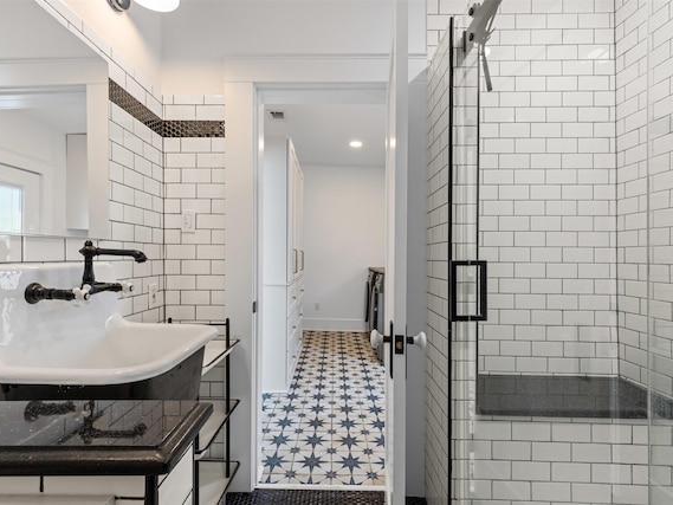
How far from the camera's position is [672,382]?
1.32 meters

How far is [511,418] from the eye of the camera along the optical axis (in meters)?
1.53

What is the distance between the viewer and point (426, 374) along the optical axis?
1865mm

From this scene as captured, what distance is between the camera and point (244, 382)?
1.92 metres

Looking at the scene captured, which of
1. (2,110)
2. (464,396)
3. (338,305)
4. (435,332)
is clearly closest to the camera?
(2,110)

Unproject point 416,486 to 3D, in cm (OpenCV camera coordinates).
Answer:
(40, 117, 188)

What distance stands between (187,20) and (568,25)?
5.89 ft

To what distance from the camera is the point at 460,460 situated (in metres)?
1.42

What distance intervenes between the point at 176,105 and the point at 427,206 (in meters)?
1.40

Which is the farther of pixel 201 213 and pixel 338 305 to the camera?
pixel 338 305

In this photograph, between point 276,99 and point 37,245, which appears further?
point 276,99

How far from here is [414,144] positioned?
1.88 m

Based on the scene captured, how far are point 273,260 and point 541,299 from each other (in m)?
2.40

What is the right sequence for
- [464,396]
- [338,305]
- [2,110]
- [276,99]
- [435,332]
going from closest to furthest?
[2,110], [464,396], [435,332], [276,99], [338,305]

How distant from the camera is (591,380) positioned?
160 cm

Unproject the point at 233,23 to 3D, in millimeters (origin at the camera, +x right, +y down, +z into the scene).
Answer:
(-533, -1186, 1923)

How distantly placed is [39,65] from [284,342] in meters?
2.66

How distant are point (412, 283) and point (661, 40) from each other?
4.30 feet

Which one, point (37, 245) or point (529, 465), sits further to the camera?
point (529, 465)

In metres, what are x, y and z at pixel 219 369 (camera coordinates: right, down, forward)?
(-0.61, 0.61, 1.95)

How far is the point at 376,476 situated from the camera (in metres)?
2.08

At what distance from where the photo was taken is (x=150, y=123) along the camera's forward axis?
1.82 m

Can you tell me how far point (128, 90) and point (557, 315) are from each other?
82.8 inches
